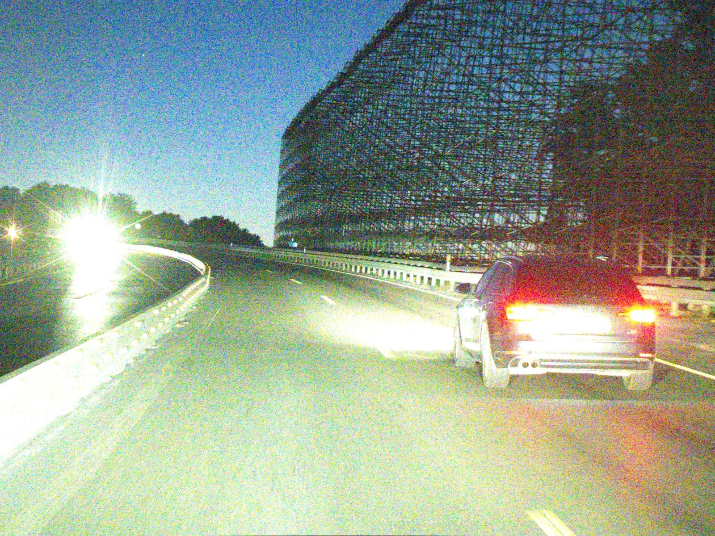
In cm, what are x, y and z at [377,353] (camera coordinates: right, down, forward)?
(28, 120, 2158)

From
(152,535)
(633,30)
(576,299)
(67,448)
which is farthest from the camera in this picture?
(633,30)

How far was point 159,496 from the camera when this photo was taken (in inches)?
369

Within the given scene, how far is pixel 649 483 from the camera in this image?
1033 cm

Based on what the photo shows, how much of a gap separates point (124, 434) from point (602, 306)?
16.3 ft

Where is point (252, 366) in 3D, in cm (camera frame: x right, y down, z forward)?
(-132, 123, 1927)

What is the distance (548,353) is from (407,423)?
189 cm

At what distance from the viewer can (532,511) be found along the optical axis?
9.11m

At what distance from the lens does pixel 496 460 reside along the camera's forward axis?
11.2 m

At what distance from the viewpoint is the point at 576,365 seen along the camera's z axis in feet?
48.0

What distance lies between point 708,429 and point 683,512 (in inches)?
185

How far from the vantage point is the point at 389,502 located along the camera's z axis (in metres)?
9.35

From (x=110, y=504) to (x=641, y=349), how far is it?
691 cm

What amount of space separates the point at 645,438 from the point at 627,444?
450 millimetres

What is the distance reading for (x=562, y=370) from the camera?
14637 mm

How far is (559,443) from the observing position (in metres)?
12.3

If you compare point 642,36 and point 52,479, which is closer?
point 52,479

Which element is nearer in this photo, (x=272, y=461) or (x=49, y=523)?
(x=49, y=523)

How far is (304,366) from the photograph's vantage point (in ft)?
62.9

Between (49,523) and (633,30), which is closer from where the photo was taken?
(49,523)

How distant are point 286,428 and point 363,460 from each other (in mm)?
2008

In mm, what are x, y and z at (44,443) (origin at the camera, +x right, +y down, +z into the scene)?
(-2379, 1325, 11612)

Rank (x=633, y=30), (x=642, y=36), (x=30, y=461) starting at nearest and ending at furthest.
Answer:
(x=30, y=461)
(x=633, y=30)
(x=642, y=36)
